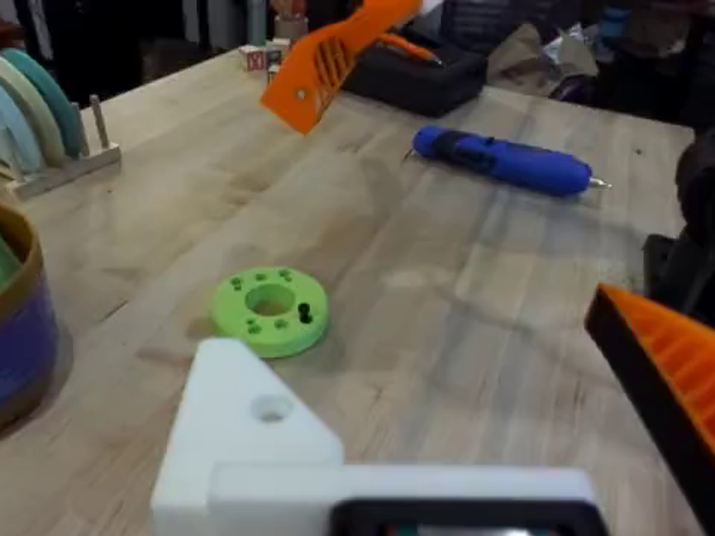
- What's the range from the camera to pixel (279,259)? [millimeters]
- About 483 millimeters.
- What's the 3D distance pixel (426,70) to pixel (279,259)? [millimeters]
- About 432 millimeters.
- Please compare pixel (428,423) and pixel (535,301) and say which is nearer to the camera.
- Pixel (428,423).
- Of pixel (14,189) and pixel (426,70), which has the smaller depth?
- Pixel (14,189).
